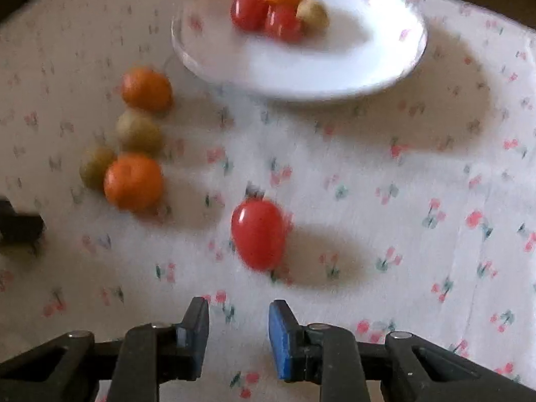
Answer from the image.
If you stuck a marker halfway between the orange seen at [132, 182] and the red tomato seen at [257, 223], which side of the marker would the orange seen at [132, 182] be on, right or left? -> left
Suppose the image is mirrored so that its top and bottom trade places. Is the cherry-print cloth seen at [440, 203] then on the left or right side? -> right
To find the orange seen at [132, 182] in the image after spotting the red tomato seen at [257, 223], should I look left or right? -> left
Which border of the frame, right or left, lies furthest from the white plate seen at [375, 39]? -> left
